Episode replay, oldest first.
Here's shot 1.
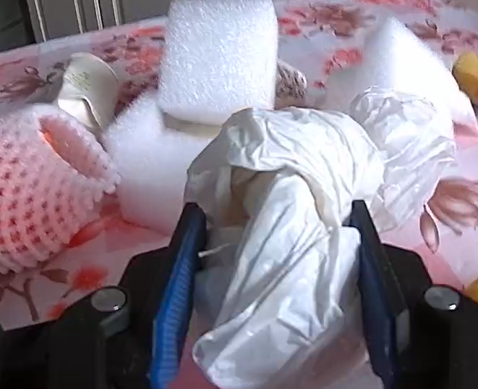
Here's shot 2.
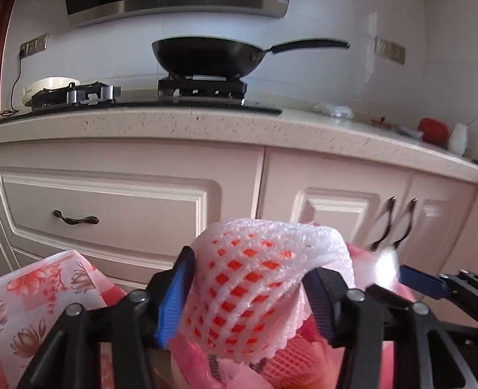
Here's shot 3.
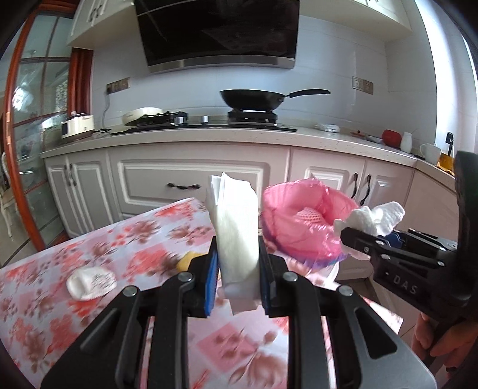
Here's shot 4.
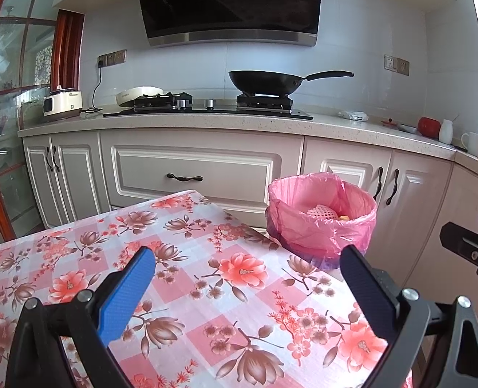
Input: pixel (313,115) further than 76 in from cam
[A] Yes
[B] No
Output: B
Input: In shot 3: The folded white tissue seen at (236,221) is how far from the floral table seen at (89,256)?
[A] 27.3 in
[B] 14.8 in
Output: B
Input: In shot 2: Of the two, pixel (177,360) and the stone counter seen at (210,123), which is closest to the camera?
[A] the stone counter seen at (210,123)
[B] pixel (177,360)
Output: B
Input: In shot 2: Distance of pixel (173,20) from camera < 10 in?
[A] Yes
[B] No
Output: B
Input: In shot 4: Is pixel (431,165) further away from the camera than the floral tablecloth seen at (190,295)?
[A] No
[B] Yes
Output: B
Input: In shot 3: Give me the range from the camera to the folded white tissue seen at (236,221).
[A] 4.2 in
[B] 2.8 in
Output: A
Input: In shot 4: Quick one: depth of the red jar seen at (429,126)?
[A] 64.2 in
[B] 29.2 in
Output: B
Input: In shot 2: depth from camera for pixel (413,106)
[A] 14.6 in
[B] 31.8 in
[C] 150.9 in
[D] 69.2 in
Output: B
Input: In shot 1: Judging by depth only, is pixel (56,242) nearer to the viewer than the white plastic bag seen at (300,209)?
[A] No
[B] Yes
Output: A
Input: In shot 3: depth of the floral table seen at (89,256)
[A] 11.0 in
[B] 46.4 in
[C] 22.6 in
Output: A
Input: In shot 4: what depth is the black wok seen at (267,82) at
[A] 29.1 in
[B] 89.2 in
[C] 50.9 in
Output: A
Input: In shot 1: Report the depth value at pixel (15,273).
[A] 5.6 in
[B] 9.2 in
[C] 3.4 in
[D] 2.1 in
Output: B
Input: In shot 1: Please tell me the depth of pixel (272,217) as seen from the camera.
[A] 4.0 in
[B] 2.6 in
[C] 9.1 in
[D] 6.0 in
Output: A
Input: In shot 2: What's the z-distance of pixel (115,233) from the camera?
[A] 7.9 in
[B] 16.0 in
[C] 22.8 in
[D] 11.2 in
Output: B
